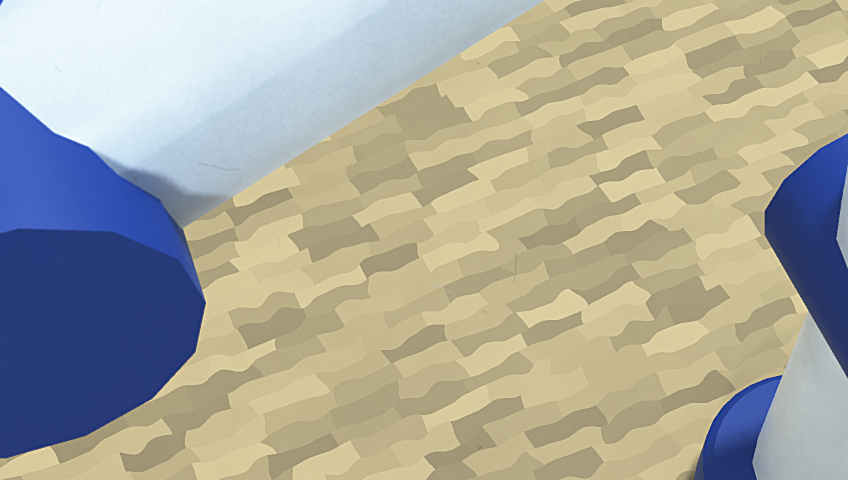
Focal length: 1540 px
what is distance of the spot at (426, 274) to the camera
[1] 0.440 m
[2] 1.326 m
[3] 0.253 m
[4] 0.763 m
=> 4
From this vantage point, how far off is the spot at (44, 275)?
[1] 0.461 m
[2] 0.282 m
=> 2
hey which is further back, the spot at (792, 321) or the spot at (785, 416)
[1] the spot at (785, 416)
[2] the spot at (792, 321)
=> 2
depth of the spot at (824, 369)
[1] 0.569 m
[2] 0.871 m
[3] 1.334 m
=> 1
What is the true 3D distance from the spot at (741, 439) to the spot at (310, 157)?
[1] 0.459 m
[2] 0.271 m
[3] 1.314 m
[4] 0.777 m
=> 2
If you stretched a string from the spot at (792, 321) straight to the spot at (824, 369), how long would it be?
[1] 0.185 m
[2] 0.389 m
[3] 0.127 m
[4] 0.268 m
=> 1
